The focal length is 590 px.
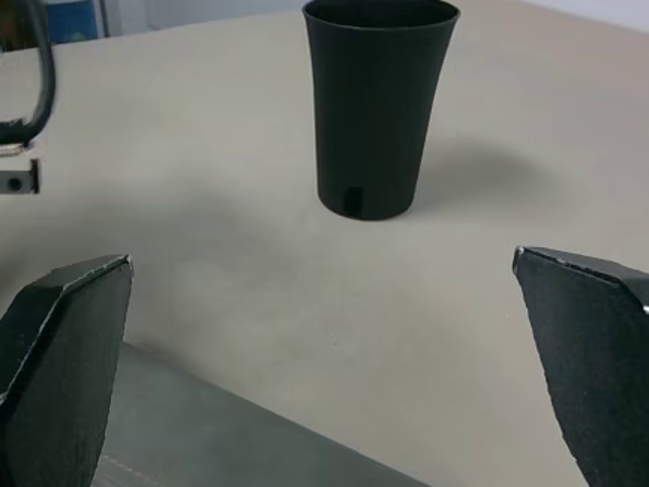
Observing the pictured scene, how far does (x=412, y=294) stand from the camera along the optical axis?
11.35 inches

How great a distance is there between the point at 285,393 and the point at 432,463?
0.06 metres

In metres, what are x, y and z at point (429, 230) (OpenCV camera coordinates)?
(0.057, -0.008, 0.335)

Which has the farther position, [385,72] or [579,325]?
[385,72]

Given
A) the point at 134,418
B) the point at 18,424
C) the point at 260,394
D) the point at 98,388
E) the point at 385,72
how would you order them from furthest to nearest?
1. the point at 385,72
2. the point at 260,394
3. the point at 134,418
4. the point at 98,388
5. the point at 18,424

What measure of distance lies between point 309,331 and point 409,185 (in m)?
0.12

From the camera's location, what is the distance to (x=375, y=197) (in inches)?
12.96

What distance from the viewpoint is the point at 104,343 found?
87mm

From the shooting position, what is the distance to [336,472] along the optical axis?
0.595 ft

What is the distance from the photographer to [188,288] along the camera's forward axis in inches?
11.12

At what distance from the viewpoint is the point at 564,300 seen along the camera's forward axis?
92 millimetres

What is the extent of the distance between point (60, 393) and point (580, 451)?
2.79 inches

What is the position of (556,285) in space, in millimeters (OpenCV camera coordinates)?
(35, 6, 94)

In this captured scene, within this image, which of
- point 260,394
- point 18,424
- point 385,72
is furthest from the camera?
point 385,72

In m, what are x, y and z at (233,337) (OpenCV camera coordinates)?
(-0.040, 0.041, 0.257)

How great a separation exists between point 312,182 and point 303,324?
0.13 metres

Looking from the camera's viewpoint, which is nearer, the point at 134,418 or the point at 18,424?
the point at 18,424

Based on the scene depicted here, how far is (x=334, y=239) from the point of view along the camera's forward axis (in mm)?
324

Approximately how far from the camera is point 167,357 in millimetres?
244

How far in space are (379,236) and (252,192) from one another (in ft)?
0.28

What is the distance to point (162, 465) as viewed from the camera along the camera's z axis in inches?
6.92

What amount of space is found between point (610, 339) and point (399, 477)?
117 millimetres

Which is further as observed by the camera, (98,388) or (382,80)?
(382,80)
